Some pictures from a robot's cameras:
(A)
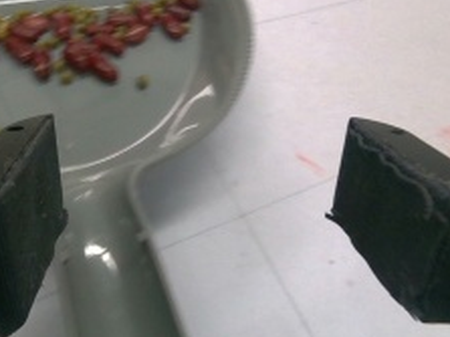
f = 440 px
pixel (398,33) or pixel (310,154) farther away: Pixel (398,33).
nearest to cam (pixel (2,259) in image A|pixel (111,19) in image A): Pixel (2,259) in image A.
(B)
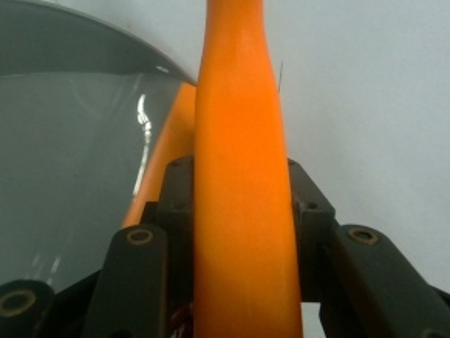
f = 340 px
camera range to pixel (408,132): 162 mm.
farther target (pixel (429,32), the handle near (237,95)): Pixel (429,32).
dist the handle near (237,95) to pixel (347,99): 96 mm.
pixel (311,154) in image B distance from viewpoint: 155 mm.
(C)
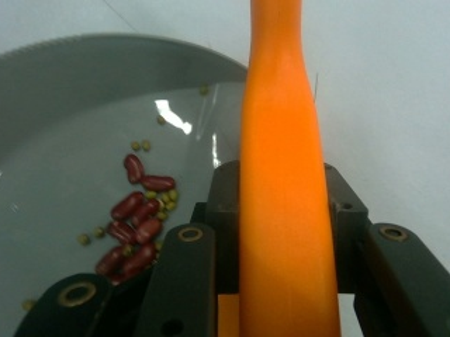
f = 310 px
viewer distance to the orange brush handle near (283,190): 77 mm.
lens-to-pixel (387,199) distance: 139 mm.
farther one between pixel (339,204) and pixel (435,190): Pixel (435,190).
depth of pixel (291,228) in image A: 176 mm.
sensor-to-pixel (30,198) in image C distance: 158 mm.
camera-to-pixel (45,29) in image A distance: 197 mm.
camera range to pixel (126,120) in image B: 153 mm.
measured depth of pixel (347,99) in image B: 165 mm.
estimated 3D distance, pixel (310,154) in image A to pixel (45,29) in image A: 133 mm.
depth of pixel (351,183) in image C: 143 mm.
